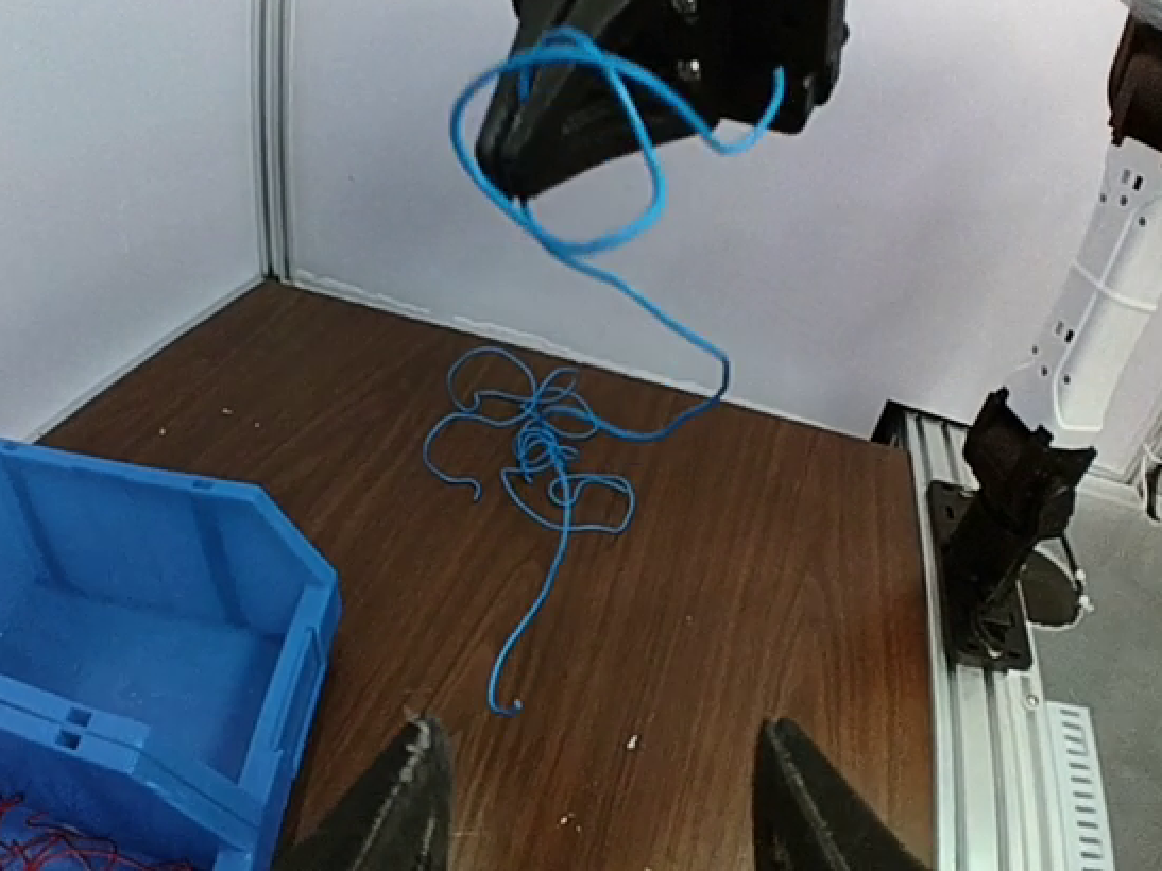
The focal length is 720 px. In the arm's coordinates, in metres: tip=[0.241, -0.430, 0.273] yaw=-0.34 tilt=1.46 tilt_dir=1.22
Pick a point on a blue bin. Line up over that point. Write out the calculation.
Blue bin: at (115, 627)
Where the gripper would land: below the picture
Error right in the picture ≈ -0.267 m
Error up in the picture ≈ 0.169 m
Picture right, in the arm's axes = (cos(yaw), sin(yaw)) = (cos(-0.34), sin(-0.34)) = (0.943, -0.333)
Picture up, in the arm's axes = (-sin(yaw), cos(yaw)) = (0.333, 0.943)
Move = error right × picture right + error up × picture up = -0.267 × (0.943, -0.333) + 0.169 × (0.333, 0.943) = (-0.196, 0.248) m
Goal = tip + move = (0.241, -0.430) + (-0.196, 0.248) = (0.045, -0.182) m
Length of the move = √((-0.196)² + 0.248²) = 0.316 m
Lined up before moving (within 0.02 m)? 0.316 ≥ 0.02, so no
